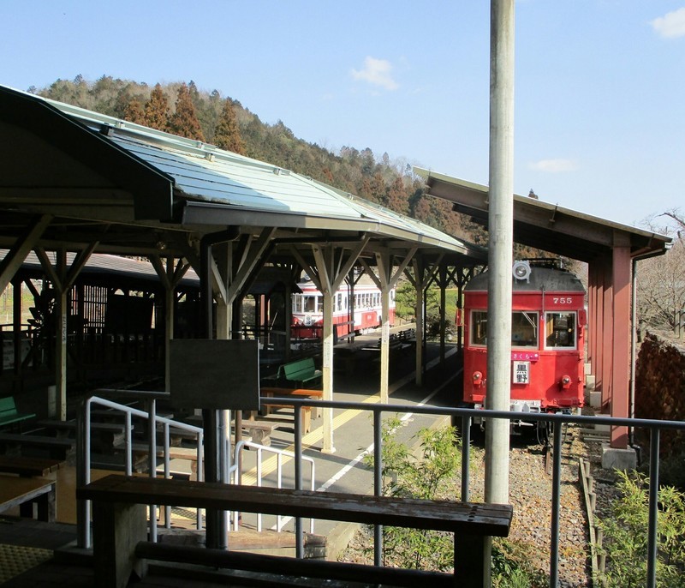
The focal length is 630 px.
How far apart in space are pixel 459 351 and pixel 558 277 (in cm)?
1190

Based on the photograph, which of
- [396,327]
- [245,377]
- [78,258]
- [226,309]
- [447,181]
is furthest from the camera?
[396,327]

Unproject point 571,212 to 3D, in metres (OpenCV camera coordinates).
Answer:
(3.62, -1.29, 9.88)

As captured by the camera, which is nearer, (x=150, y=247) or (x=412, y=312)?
(x=150, y=247)

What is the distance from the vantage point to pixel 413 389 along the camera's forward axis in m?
14.5

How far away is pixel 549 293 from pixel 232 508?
8.77m

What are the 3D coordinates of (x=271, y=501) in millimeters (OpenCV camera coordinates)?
(-285, 838, 2523)

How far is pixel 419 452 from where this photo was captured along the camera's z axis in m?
8.98

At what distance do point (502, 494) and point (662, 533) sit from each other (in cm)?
124

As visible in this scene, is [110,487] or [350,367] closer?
[110,487]

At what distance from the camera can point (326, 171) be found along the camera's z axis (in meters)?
71.9

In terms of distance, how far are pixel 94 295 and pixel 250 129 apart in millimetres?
65295

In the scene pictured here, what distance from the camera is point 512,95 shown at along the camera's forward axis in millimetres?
5492

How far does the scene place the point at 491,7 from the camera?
5484 mm

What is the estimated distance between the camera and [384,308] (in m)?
11.8

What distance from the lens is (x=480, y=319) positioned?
10883 mm

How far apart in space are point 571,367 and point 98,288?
12.6 meters

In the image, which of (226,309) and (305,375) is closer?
(226,309)

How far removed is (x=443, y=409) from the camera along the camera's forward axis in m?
2.92

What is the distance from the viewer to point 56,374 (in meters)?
9.28

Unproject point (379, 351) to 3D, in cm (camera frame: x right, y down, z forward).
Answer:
(113, 172, 1892)

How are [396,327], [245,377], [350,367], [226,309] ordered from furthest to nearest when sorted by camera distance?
[396,327]
[350,367]
[226,309]
[245,377]

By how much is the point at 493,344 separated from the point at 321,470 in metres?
3.51
